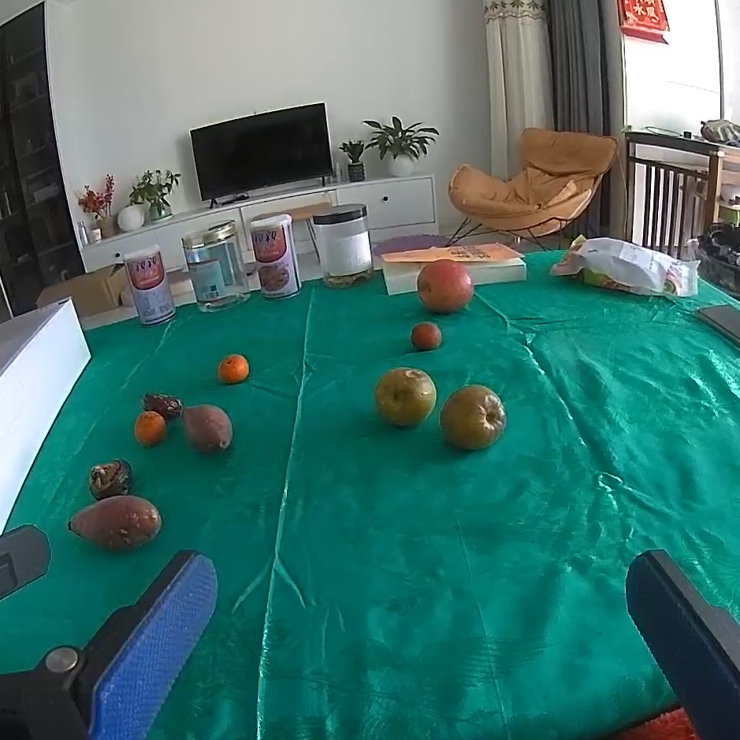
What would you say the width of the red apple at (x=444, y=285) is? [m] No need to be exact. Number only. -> 0.07
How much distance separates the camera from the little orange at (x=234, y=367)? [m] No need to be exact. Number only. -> 0.49
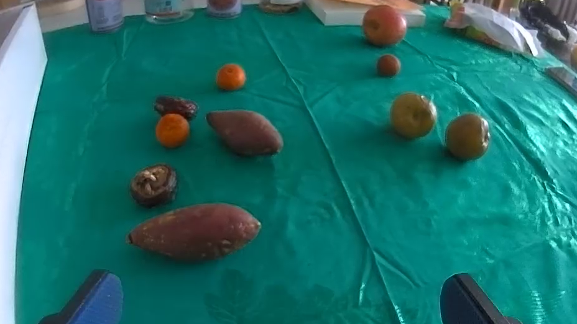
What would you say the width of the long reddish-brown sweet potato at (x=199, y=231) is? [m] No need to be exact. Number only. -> 0.04
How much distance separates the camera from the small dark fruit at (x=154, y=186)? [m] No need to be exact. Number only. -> 0.29
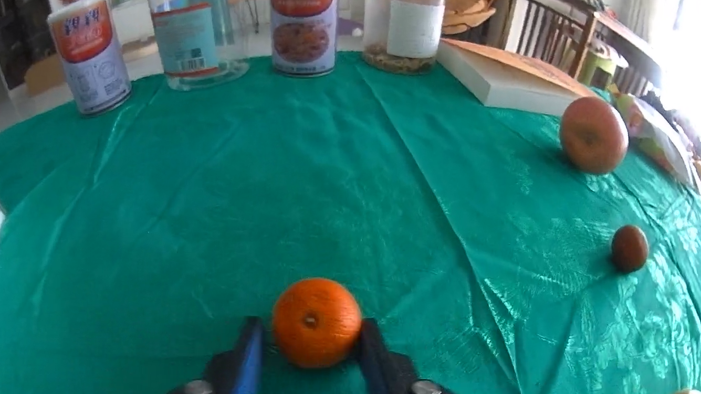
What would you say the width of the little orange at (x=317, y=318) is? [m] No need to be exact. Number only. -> 0.03
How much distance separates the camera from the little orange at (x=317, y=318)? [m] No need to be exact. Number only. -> 0.11
